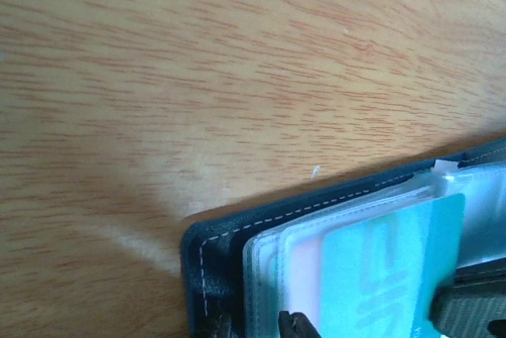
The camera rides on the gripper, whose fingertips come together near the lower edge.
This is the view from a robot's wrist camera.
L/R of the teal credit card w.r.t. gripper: Right.
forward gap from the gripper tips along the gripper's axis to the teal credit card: 2 centimetres.
